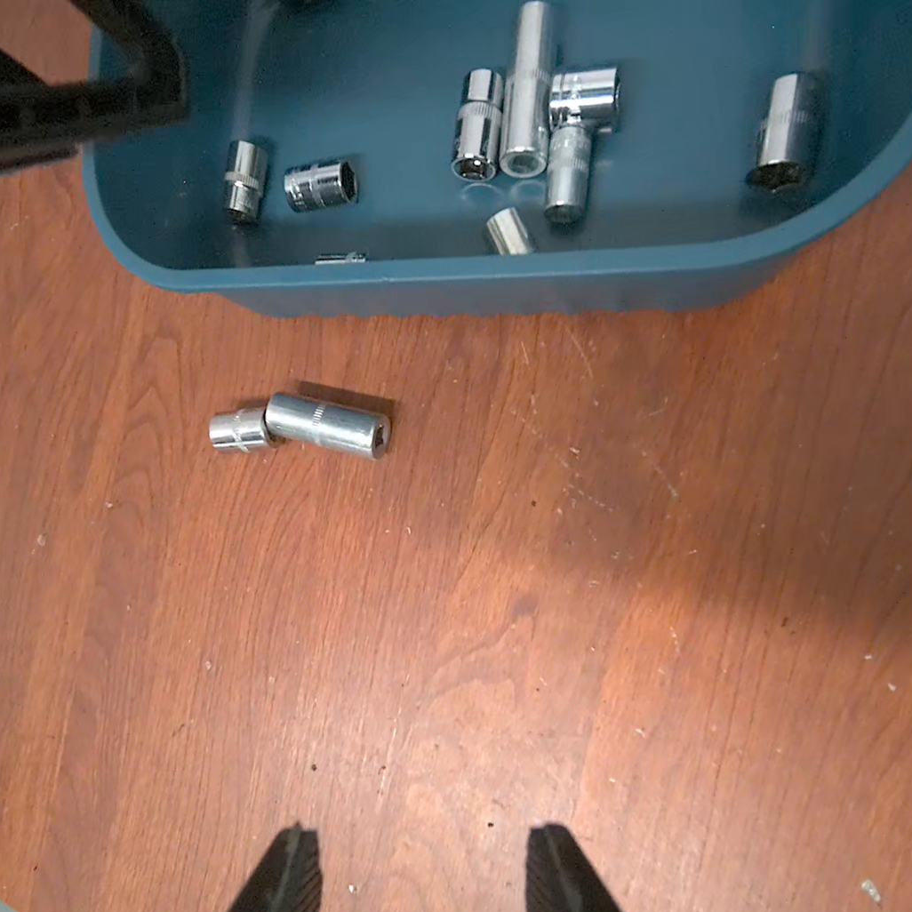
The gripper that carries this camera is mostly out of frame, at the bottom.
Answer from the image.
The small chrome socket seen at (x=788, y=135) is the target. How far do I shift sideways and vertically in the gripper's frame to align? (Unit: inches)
Right: 4.1 in, up: 4.2 in.
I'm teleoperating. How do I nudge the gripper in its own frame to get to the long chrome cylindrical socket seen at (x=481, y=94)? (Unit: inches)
Right: 0.6 in, up: 4.8 in, forward: 7.4 in.
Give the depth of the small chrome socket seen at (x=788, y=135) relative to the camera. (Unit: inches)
Around 6.9 in.
